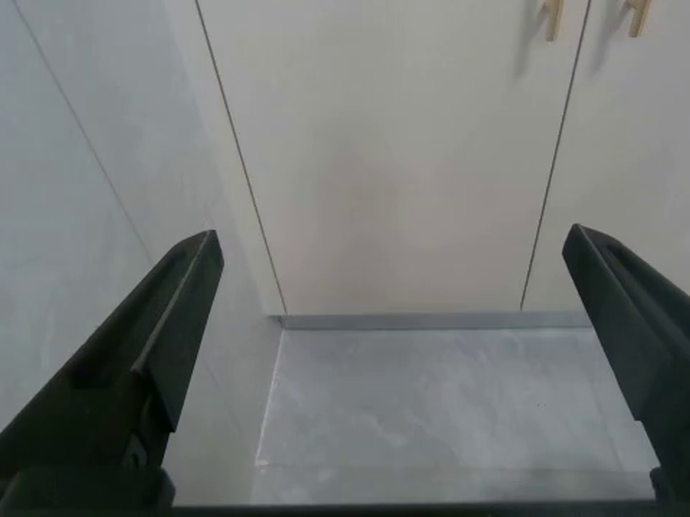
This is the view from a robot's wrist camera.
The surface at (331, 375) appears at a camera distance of 79.7 cm.
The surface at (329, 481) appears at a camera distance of 70.5 cm.
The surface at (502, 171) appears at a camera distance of 56.0 cm.
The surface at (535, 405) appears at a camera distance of 72.7 cm.
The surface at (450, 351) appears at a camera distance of 79.8 cm.
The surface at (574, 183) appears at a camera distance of 55.4 cm.
